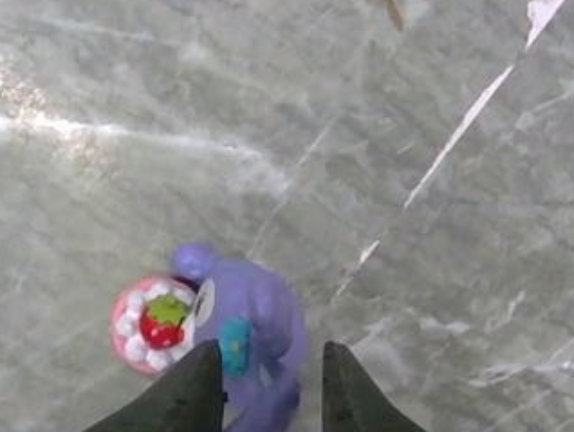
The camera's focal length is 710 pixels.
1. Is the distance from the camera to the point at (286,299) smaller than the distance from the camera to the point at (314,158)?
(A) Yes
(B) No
(A)
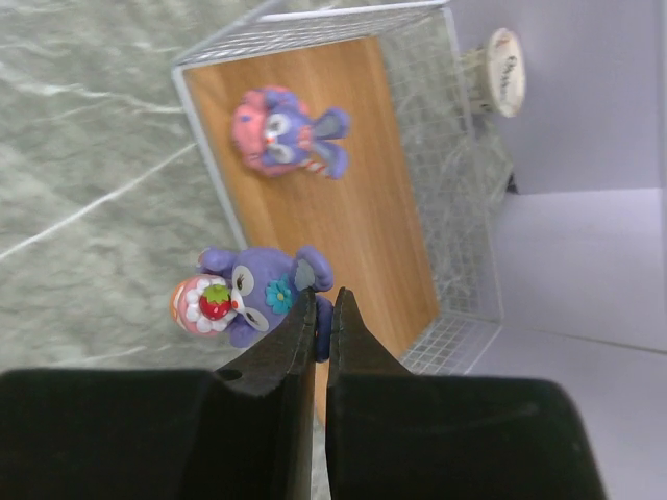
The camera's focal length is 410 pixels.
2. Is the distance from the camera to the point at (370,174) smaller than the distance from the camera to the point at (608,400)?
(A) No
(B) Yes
(B)
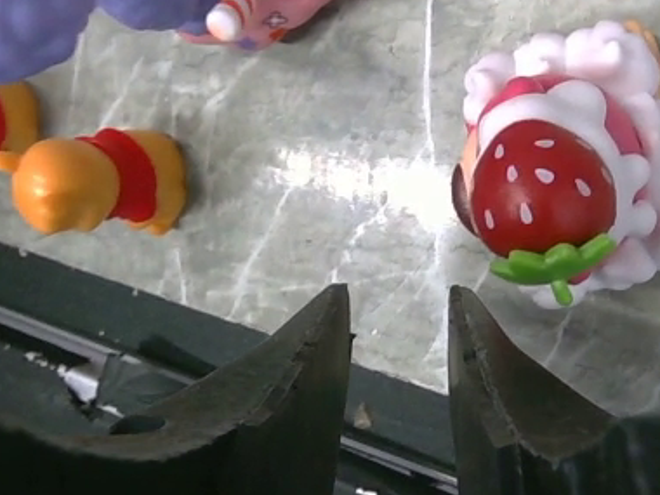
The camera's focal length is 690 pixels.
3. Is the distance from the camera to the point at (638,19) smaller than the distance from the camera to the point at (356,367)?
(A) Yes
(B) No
(A)
